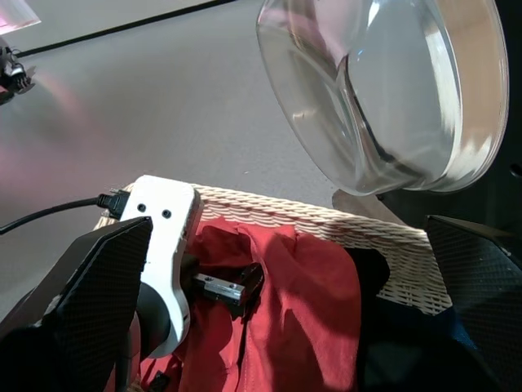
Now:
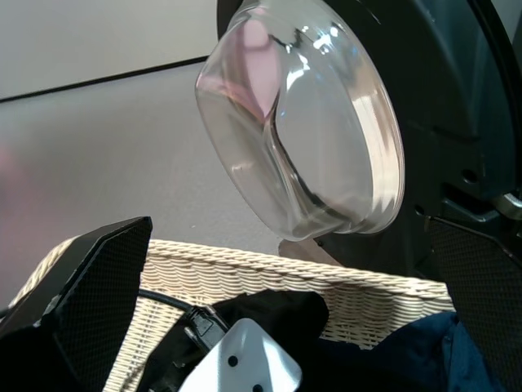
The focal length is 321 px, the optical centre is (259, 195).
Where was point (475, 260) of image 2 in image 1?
on the gripper
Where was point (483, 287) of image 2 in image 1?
on the gripper
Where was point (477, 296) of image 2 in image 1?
on the gripper
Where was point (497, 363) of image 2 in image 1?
on the gripper
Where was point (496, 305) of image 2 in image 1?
on the gripper
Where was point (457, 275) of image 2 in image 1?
on the gripper
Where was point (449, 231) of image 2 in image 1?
on the gripper
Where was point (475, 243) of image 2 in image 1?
on the gripper
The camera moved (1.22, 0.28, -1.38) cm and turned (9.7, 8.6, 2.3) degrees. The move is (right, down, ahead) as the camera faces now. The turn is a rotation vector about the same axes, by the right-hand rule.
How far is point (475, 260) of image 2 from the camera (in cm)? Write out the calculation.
Same point in image 1: it moves with the camera, so can't triangulate
Depth ≈ 8.1 cm
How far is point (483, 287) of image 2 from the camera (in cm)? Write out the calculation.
Same point in image 1: it moves with the camera, so can't triangulate
Depth ≈ 7.9 cm
